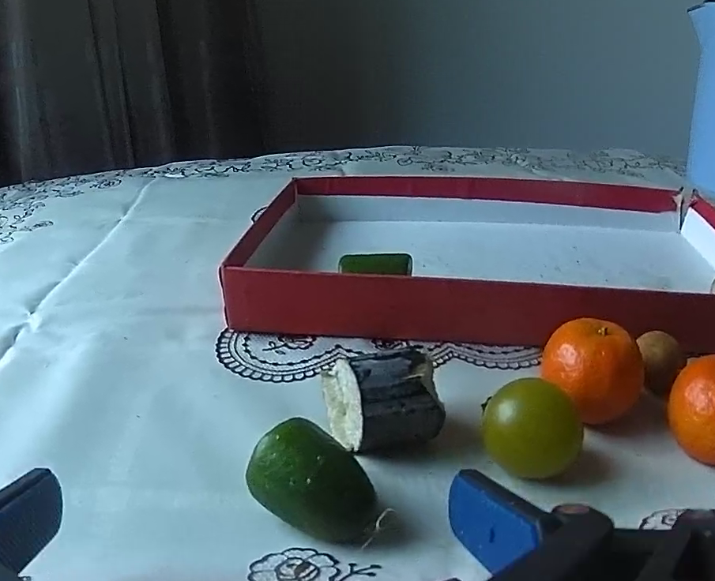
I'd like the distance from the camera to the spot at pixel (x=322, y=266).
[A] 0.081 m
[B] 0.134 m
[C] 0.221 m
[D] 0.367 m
D

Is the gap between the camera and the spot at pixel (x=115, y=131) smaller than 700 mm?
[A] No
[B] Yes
A

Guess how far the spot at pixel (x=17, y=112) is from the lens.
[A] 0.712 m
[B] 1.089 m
A

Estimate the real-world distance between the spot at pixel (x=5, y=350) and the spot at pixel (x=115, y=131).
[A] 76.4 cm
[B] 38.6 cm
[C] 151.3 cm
A

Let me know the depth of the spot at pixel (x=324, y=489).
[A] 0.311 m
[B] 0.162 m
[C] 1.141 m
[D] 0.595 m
B

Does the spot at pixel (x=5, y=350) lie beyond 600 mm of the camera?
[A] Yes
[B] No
B

